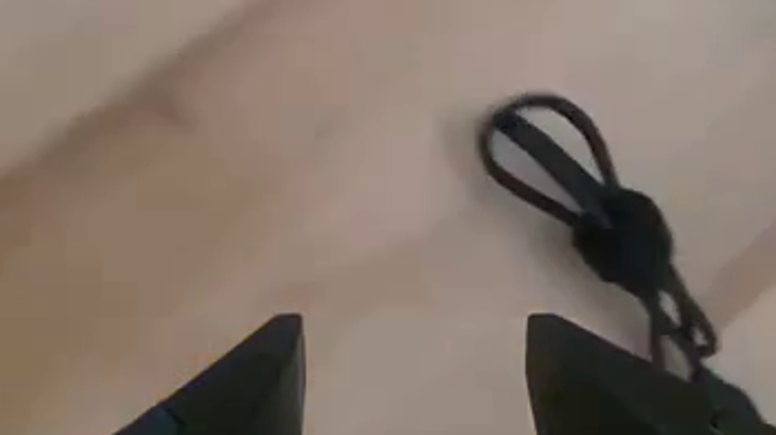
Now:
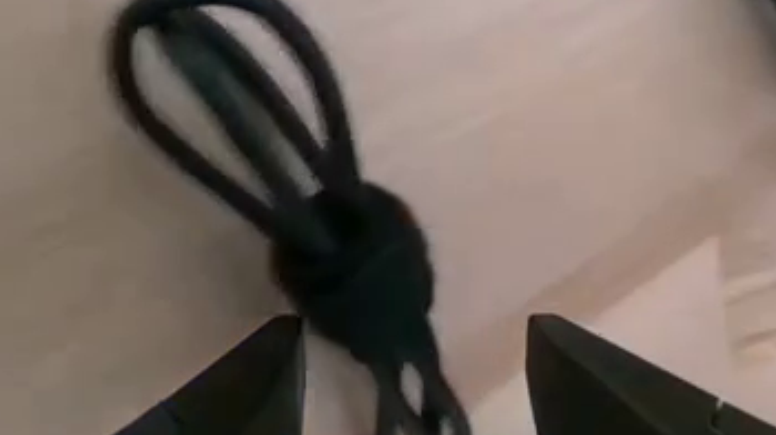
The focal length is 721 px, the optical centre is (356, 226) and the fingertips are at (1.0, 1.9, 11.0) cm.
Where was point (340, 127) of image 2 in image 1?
[599, 158]
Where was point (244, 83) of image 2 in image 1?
[549, 146]
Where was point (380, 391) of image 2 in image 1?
[648, 311]
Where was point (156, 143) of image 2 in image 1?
[503, 185]
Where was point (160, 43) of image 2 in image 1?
[505, 133]
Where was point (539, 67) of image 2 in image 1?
[718, 100]
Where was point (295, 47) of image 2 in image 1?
[575, 121]
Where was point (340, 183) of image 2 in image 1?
[605, 186]
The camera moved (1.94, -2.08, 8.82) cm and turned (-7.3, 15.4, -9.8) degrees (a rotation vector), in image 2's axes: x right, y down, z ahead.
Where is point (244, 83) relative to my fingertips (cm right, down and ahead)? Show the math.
In image 1: (549, 146)
Lens distortion: small
Corrected for the turn = (549, 146) rotated by (7.3, -15.4, 9.8) degrees = (372, 73)
Shift in x = 372 - 244 = 128 px
Pixels from centre = 372 - 356 = 16 px
Depth = (focal length * move right - pixels from centre * move ahead) / shift = (721 * 1.94 - 16 * 8.82) / 128 = (1398.74 - 141.12) / 128 = 1257.62 / 128 = 9.8 cm
Right of the camera = (x - centre x) * depth / focal length = (244 - 356) * 9.8 / 721 = -1.5 cm
Down from the camera = (y - centre y) * depth / focal length = (83 - 226) * 9.8 / 721 = -1.9 cm
Offset = (right, down, depth) - fingertips = (-1.5, -1.9, 9.8) - (1.0, 1.9, 11.0) = (-2.5, -3.8, -1.2) cm
Between the fingers? no
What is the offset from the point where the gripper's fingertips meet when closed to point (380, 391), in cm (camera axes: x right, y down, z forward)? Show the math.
In image 1: (648, 311)
Lens distortion: small
Corrected for the turn = (648, 311) rotated by (7.3, -15.4, 9.8) degrees = (430, 245)
Shift in y = 245 - 391 = -146 px
Pixels from centre = 245 - 226 = 19 px
Depth = (focal length * move down - pixels from centre * move ahead) / shift = (721 * (-2.08) - 19 * 8.82) / (-146) = (-1499.68 - 167.58) / (-146) = -1667.26 / (-146) = 11.4 cm
Right of the camera = (x - centre x) * depth / focal length = (380 - 356) * 11.4 / 721 = 0.4 cm
Down from the camera = (y - centre y) * depth / focal length = (391 - 226) * 11.4 / 721 = 2.6 cm
Offset = (right, down, depth) - fingertips = (0.4, 2.6, 11.4) - (1.0, 1.9, 11.0) = (-0.6, 0.7, 0.4) cm
Between the fingers? yes
